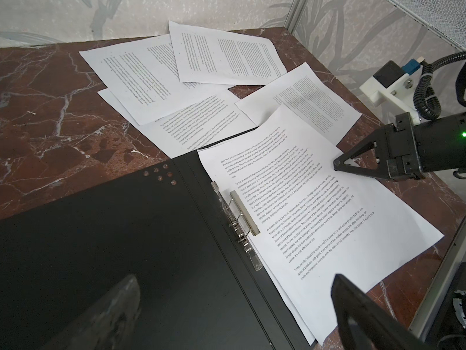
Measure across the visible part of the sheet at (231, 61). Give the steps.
Real span ≈ 29.3 cm
Opposite edges: (174, 51), (286, 71)
Span in the image = √((286 - 174)² + (71 - 51)²) = 114 px
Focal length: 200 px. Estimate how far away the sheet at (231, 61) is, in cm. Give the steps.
Distance = focal length × real span / span in the image = 200 × 29.3 / 114 = 51.4 cm
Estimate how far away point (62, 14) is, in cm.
37.8
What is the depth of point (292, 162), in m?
0.382
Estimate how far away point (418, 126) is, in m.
0.234
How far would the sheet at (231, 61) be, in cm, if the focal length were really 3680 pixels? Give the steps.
Distance = focal length × real span / span in the image = 3680 × 29.3 / 114 = 945.8 cm
